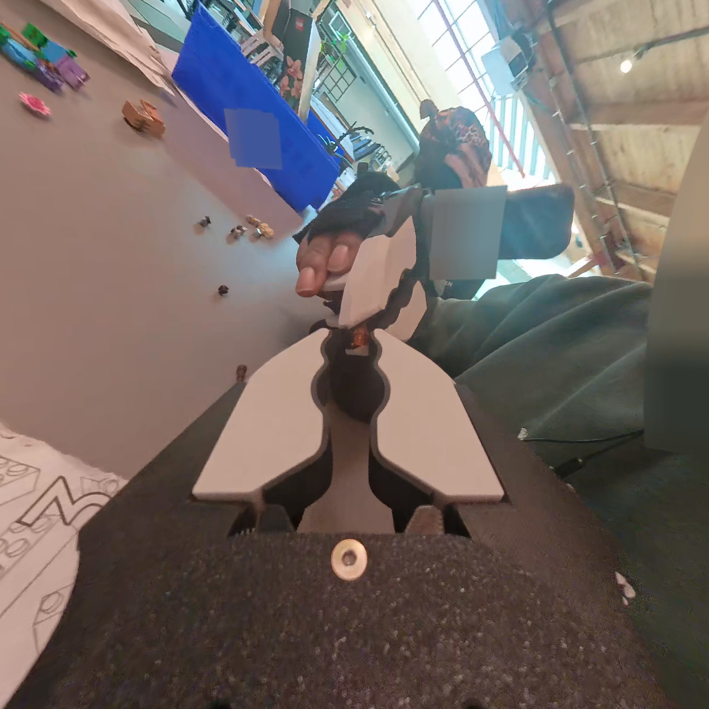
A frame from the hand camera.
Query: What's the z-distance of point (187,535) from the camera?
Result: About 55 mm.
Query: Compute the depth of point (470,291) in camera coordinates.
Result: About 822 mm.
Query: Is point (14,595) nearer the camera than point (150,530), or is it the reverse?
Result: Point (150,530).
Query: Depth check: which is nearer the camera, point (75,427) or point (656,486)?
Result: Point (75,427).
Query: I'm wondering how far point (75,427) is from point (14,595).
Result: About 58 mm.
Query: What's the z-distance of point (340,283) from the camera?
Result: About 161 mm.
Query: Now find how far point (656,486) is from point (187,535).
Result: About 246 mm.
